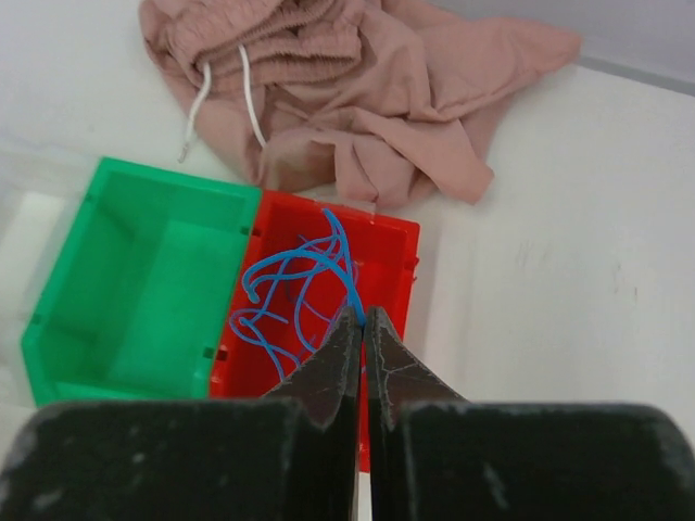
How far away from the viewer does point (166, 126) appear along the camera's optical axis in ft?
1.475

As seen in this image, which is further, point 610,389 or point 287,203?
point 610,389

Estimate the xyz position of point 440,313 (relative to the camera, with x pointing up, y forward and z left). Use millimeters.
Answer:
(-46, 406, -81)

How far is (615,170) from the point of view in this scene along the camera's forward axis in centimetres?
46.7

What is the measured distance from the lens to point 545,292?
418mm

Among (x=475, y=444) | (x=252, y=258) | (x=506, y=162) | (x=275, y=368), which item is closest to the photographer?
(x=475, y=444)

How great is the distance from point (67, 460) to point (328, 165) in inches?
14.45

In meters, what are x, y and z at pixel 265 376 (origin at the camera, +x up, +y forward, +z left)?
(-0.091, 0.372, 0.064)

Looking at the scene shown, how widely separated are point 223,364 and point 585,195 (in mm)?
374

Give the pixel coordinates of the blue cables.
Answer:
(290, 282)

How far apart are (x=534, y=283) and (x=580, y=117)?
20.0 cm

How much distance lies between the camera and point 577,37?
0.450 m

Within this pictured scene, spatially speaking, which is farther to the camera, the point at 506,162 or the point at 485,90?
the point at 506,162

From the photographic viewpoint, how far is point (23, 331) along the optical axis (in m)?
0.305

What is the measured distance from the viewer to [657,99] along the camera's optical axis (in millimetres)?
502

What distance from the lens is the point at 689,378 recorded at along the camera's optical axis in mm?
400

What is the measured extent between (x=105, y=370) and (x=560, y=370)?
0.373 m

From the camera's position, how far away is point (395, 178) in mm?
383
